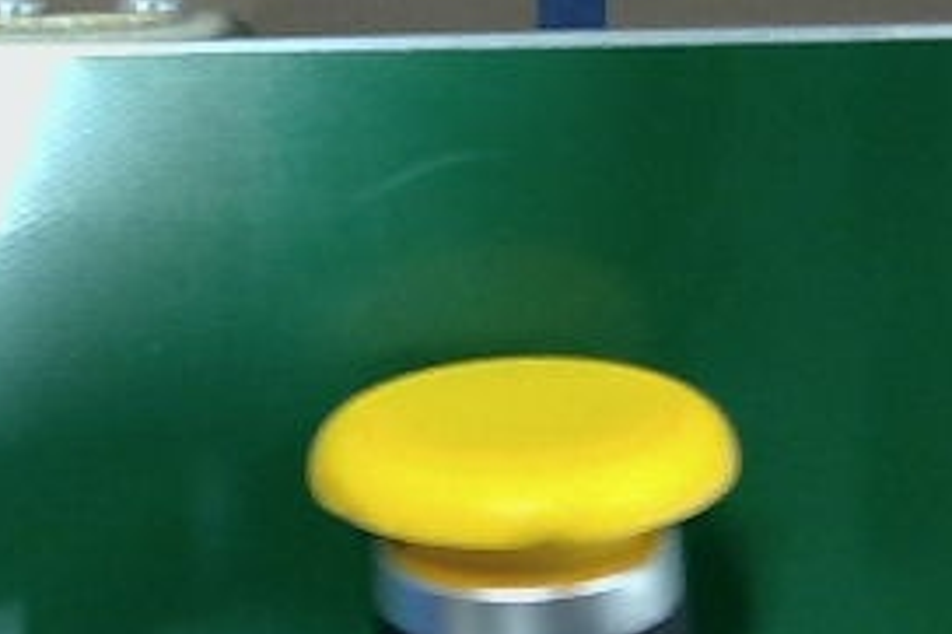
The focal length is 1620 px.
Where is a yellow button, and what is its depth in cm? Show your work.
Pixel: (484, 457)
Opposite edges: (313, 457), (736, 457)
Apparent size = 736 - 313 = 423 px
Real size ≈ 4.2 cm
Distance from the camera = focal length · real size / apparent size = 1620 · 4.2 / 423 = 16.1 cm
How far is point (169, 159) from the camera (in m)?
0.17
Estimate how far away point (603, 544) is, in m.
0.15
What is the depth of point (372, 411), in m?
0.17
